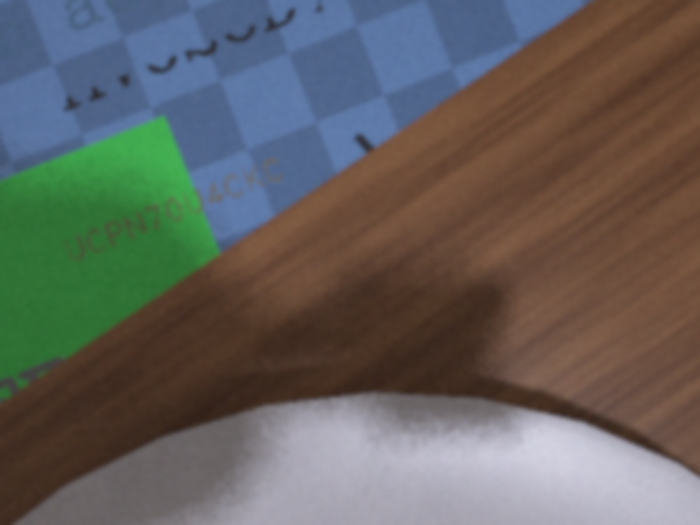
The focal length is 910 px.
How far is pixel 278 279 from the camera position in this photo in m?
0.193

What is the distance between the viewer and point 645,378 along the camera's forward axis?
0.198m

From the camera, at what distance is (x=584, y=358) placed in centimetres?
19.7

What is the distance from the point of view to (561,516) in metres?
0.183

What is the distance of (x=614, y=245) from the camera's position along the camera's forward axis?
0.654 feet

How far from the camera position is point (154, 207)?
192 millimetres

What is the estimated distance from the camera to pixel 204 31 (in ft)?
0.639
